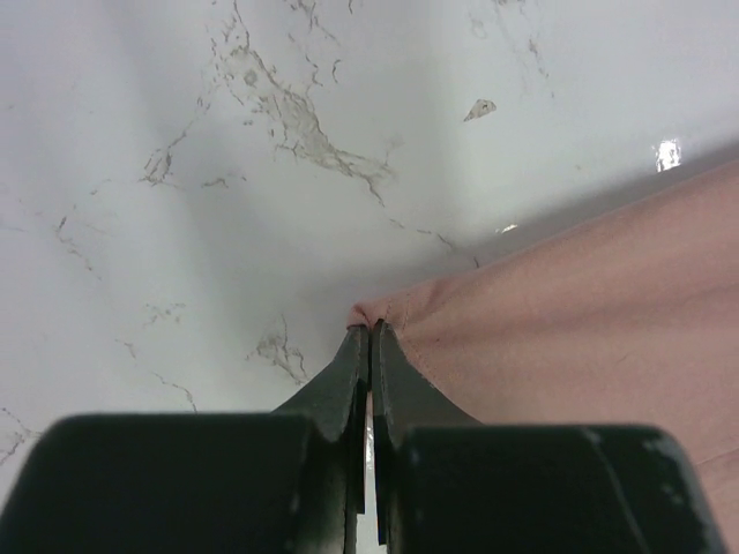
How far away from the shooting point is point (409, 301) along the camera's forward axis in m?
0.16

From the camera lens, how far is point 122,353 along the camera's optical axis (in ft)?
0.53

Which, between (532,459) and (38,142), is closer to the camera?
(532,459)

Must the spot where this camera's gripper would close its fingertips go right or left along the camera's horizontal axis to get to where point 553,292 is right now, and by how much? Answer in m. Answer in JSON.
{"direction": "right", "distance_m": 0.067}

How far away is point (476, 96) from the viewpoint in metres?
0.16

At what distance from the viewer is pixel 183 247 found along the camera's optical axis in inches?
6.13

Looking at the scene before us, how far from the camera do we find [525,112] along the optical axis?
0.520 feet

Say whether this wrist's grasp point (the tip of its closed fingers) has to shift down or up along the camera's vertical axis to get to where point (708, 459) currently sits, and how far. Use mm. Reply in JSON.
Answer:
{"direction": "down", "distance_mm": 59}

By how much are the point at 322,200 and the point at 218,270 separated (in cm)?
4.4

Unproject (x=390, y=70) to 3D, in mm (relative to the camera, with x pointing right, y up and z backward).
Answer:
(5, 70, -151)

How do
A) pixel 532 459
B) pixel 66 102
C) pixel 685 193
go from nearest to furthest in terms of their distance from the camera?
pixel 532 459 → pixel 66 102 → pixel 685 193

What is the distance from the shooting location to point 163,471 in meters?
0.03

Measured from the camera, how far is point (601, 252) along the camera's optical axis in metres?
0.17

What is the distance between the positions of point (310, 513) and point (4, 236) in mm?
165

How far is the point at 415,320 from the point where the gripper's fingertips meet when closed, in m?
0.02

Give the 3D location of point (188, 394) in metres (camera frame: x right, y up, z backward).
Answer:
(-0.070, -0.043, -0.167)

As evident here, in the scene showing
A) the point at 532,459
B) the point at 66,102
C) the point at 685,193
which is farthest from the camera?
the point at 685,193

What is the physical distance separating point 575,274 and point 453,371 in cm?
5.8

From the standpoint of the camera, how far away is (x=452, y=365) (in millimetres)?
170

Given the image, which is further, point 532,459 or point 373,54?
point 373,54

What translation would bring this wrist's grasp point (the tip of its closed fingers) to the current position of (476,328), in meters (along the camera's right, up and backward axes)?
(0.039, 0.000, -0.018)

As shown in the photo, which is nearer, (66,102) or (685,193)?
(66,102)

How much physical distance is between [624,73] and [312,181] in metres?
0.12

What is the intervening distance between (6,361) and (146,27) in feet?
0.41

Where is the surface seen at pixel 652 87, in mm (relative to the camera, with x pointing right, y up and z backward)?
(100, 69, -161)

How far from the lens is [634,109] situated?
0.16 meters

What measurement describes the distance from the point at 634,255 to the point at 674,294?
0.02m
